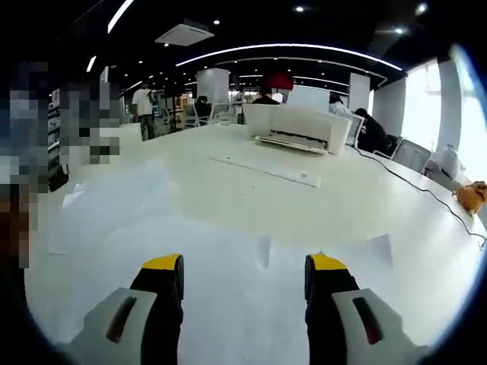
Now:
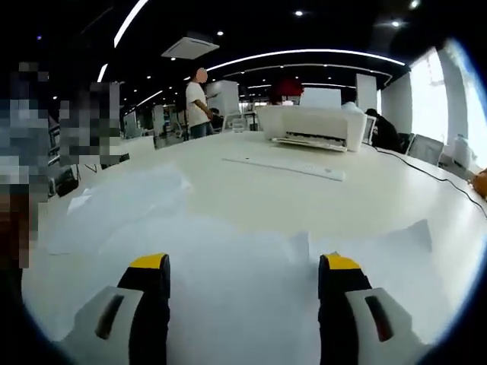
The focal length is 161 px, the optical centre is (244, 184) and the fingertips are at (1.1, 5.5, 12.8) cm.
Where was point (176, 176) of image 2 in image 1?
[162, 174]
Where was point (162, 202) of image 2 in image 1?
[150, 201]
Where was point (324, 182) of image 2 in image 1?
[298, 188]
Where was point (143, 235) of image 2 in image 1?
[135, 234]
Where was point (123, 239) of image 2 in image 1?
[118, 238]
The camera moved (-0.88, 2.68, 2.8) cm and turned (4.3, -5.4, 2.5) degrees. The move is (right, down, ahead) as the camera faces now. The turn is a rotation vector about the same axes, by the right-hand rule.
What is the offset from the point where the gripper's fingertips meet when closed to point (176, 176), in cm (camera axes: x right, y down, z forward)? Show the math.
In image 1: (162, 174)
Lens distortion: small
Without the rotation = (162, 174) rotated by (-4.3, 5.4, -2.5) degrees = (180, 189)
Shift in y = 189 - 176 = 13 px
Pixels from centre = 189 - 184 = 5 px
Depth = (focal length × move down - pixels from centre × move ahead) / shift = (161 × 2.68 - 5 × 2.8) / 13 = (431.48 - 14) / 13 = 417.48 / 13 = 32.1 cm
Right of the camera ≈ -14.5 cm
Down from the camera ≈ -1.9 cm
Offset = (right, down, depth) - fingertips = (-14.5, -1.9, 32.1) - (1.1, 5.5, 12.8) = (-15.6, -7.4, 19.3) cm
Would closing now pinch that exact spot? no
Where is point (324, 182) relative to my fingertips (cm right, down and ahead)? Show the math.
In image 1: (298, 188)
Lens distortion: small
Without the rotation = (298, 188) rotated by (-4.3, 5.4, -2.5) degrees = (316, 198)
Shift in y = 198 - 182 = 16 px
Pixels from centre = 198 - 184 = 14 px
Depth = (focal length × move down - pixels from centre × move ahead) / shift = (161 × 2.68 - 14 × 2.8) / 16 = (431.48 - 39.2) / 16 = 392.28 / 16 = 24.5 cm
Right of the camera ≈ 13.5 cm
Down from the camera ≈ -0.3 cm
Offset = (right, down, depth) - fingertips = (13.5, -0.3, 24.5) - (1.1, 5.5, 12.8) = (12.4, -5.8, 11.7) cm
Would closing now pinch that exact spot? no
